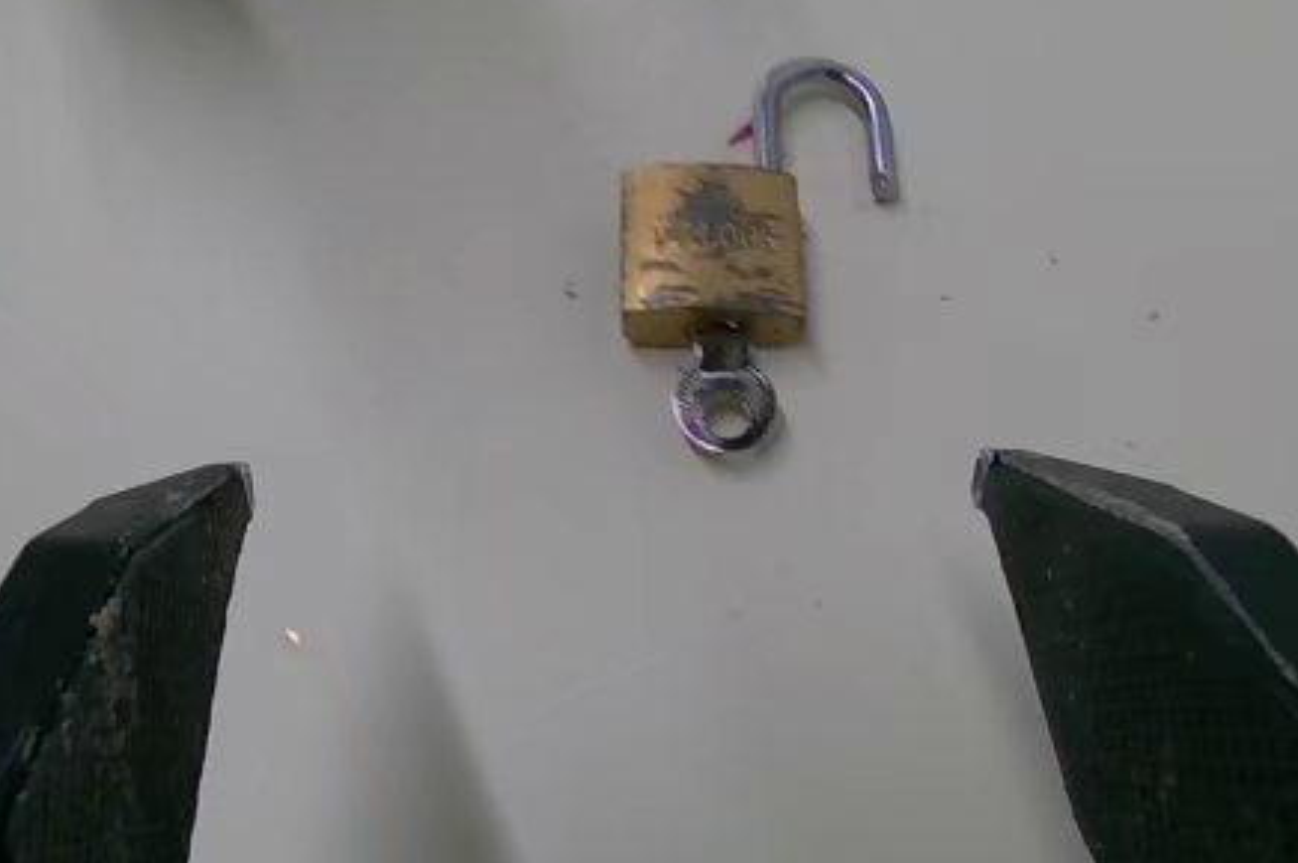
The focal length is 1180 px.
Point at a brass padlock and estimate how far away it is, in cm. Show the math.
Position in the image: (713, 227)
Edges: (627, 176), (804, 274)
Size in pixels = sqrt((804 - 627)^2 + (274 - 176)^2) = 202 px
True size: about 2.7 cm
Distance from the camera = focal length * true size / size in pixels = 1180 * 2.7 / 202 = 15.8 cm
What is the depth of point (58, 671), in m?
0.07
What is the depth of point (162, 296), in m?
0.16
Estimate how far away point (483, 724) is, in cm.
13.1
